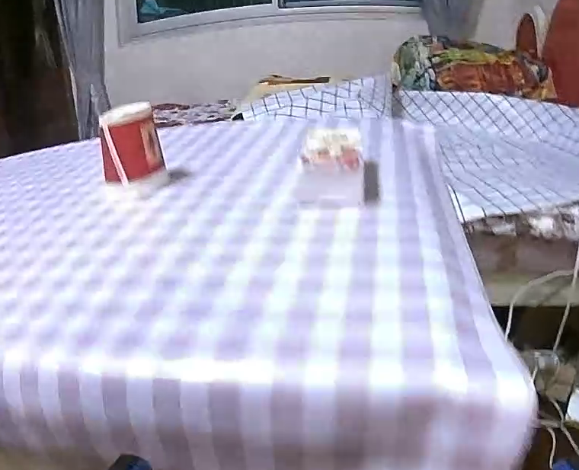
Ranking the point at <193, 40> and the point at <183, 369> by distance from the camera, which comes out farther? the point at <193, 40>
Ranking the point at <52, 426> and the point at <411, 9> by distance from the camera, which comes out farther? the point at <411, 9>
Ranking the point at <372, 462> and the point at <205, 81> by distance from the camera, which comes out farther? the point at <205, 81>
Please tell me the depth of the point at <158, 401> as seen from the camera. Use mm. about 206 millimeters
